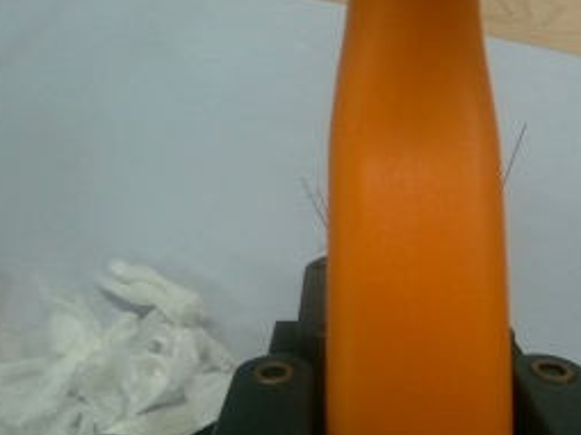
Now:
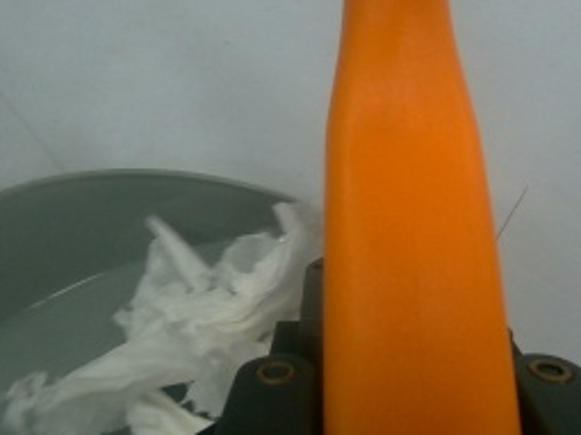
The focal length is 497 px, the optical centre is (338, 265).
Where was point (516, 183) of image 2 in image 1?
[108, 235]
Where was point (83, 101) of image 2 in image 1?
out of view
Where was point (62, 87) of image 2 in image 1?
out of view
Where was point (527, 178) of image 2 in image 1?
[115, 231]
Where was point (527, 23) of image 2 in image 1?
[130, 139]
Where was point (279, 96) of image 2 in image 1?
out of view
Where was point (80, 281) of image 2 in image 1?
out of view
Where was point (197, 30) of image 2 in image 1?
out of view
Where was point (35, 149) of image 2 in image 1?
out of view
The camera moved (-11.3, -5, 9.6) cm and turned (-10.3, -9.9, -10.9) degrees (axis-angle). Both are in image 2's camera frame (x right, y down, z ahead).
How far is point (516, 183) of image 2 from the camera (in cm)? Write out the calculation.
Same point in image 1: (108, 235)
Lens distortion: small
With the camera's turn undone = (108, 235) rotated by (10.3, 9.9, 10.9) degrees = (217, 114)
Shift in x = 217 - 516 = -299 px
Pixels from centre = 217 - 338 = -121 px
Depth = (focal length · move right - pixels from centre · move ahead) / shift = (497 · (-11.3) - (-121) · 9.6) / (-299) = (-5616.1 - (-1161.6)) / (-299) = -4454.5 / (-299) = 14.9 cm
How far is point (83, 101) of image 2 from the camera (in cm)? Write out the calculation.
Same point in image 1: out of view, so can't triangulate
Estimated depth ≈ 20.4 cm
